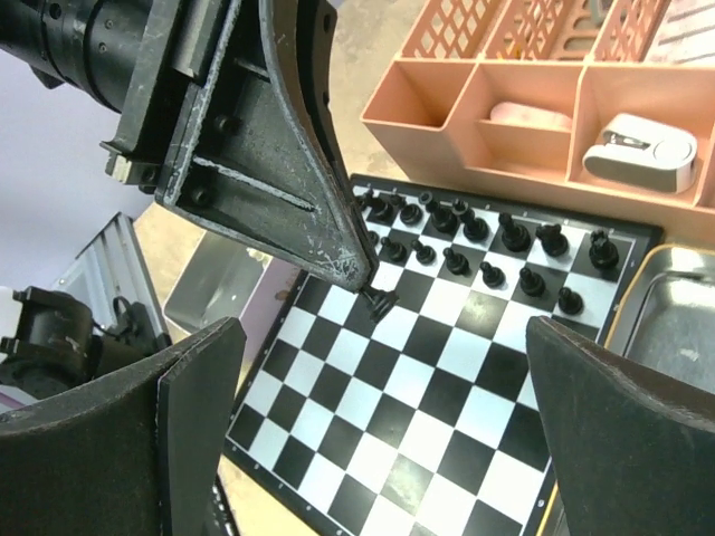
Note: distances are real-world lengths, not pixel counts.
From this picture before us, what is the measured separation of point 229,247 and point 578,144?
1.199ft

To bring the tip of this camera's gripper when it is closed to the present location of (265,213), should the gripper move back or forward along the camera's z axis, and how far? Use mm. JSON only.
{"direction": "forward", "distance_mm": 47}

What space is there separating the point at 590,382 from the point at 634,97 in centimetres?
27.1

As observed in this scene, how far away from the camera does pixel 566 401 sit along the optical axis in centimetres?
11.2

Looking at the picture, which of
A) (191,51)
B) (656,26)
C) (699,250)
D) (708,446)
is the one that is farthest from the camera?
(656,26)

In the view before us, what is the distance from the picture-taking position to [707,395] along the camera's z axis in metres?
0.08

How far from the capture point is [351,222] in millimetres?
190

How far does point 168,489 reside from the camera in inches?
3.95

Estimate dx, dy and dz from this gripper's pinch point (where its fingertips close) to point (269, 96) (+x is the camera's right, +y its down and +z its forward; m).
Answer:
(-0.041, -0.082, 0.036)

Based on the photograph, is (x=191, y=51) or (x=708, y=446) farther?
(x=191, y=51)

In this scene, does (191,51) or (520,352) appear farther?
(520,352)

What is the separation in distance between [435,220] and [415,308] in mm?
74

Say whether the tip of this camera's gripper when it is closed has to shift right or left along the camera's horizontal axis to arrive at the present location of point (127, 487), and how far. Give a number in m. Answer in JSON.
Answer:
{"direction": "left", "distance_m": 0.048}

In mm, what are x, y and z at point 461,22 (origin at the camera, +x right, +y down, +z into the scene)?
(98, -228, 448)

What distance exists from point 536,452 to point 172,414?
249 mm

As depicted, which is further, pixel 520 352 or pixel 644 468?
pixel 520 352

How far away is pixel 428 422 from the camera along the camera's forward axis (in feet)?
1.09

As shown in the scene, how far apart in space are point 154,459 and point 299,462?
301mm

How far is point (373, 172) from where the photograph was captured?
0.49 metres

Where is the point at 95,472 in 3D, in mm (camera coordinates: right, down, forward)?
(-40, 32, 77)

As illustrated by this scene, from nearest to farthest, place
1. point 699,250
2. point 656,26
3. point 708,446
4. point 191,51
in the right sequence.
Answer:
point 708,446, point 191,51, point 699,250, point 656,26

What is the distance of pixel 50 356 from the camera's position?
0.42 metres

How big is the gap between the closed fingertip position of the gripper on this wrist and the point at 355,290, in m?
0.05

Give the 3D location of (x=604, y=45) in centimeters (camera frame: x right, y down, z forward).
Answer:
(16.5, -14.8, 31.2)

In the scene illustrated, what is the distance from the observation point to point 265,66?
0.589 feet

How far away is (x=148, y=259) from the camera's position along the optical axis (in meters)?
0.65

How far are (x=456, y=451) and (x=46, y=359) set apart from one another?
0.34 meters
